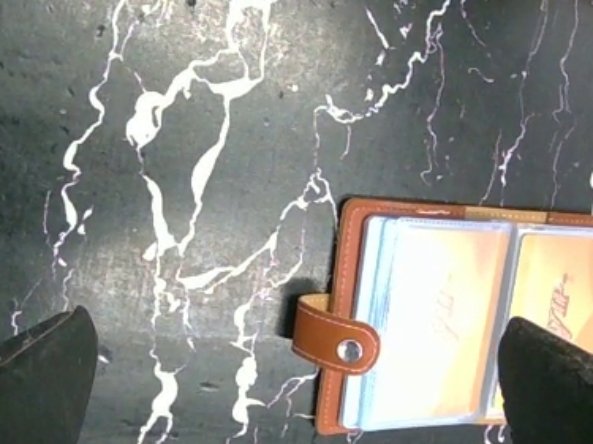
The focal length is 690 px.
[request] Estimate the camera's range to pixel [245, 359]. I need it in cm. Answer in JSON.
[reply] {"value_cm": 28.1}
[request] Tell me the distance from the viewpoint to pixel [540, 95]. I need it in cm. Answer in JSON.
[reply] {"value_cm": 30.4}
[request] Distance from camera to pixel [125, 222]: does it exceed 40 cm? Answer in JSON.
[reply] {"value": false}
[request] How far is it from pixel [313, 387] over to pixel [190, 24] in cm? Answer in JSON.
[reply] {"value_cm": 15.7}
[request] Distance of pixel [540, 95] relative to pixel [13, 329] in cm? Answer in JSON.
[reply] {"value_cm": 23.8}
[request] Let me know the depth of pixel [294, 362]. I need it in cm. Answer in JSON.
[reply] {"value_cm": 28.9}
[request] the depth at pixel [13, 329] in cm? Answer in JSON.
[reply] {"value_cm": 24.8}
